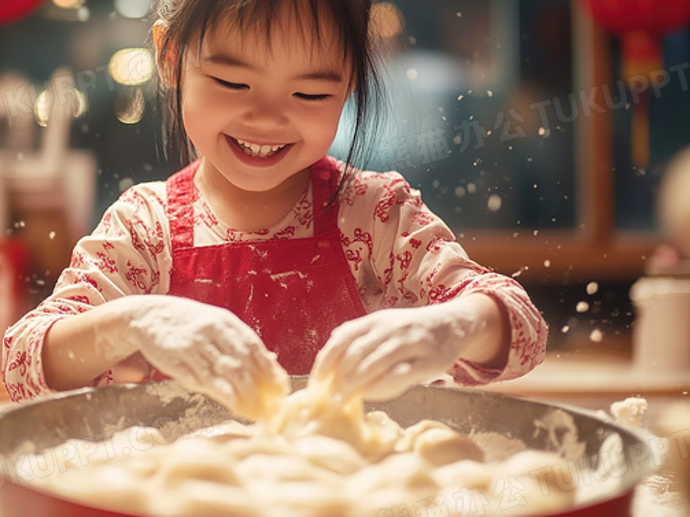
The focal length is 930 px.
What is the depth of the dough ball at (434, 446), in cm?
74.0
